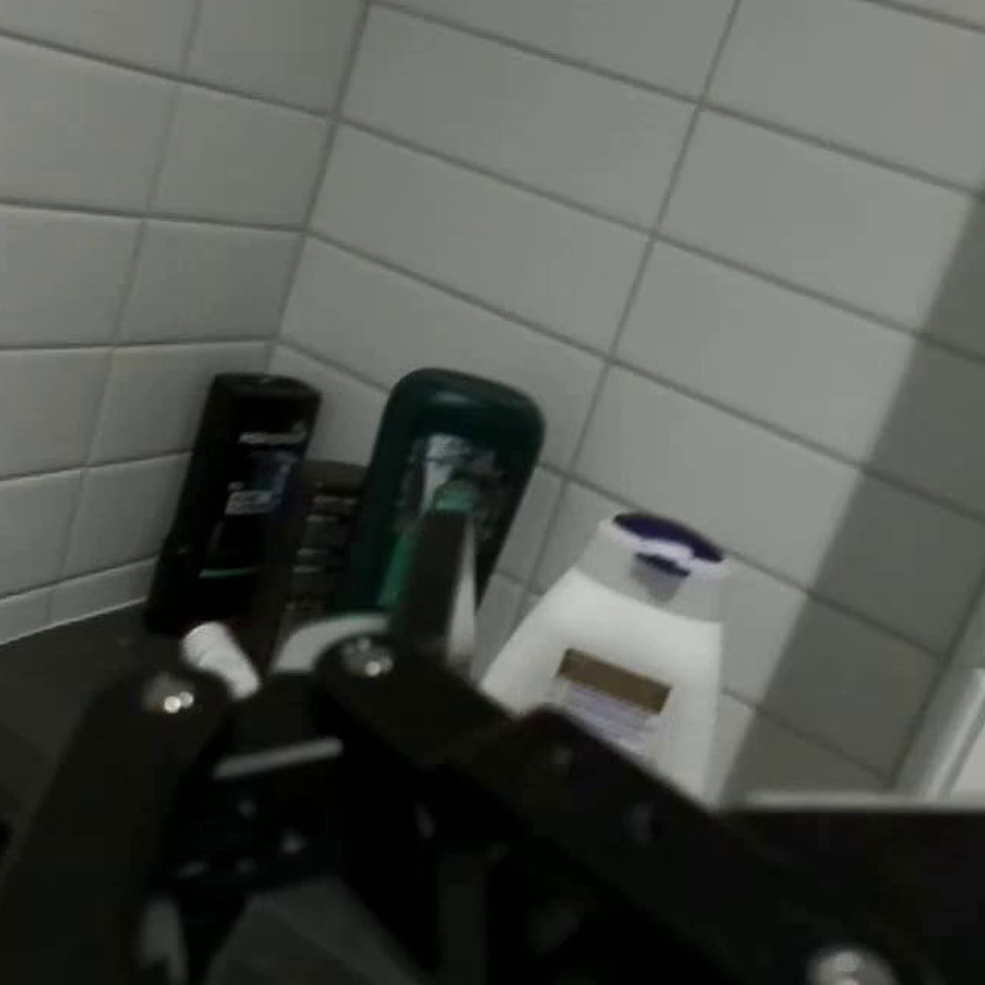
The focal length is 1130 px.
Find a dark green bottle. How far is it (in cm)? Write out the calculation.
Pixel: (458, 441)
Endpoints: (367, 482), (510, 523)
Apparent span = sqrt((510 - 367)^2 + (523 - 482)^2) = 149 px
Actual span: about 8.2 cm
Distance from the camera = focal length * actual span / apparent span = 1130 * 8.2 / 149 = 62.2 cm
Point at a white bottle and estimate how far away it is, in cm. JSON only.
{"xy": [609, 656], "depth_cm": 47.3}
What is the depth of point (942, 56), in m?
0.562
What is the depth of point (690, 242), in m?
0.624
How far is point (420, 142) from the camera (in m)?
0.685
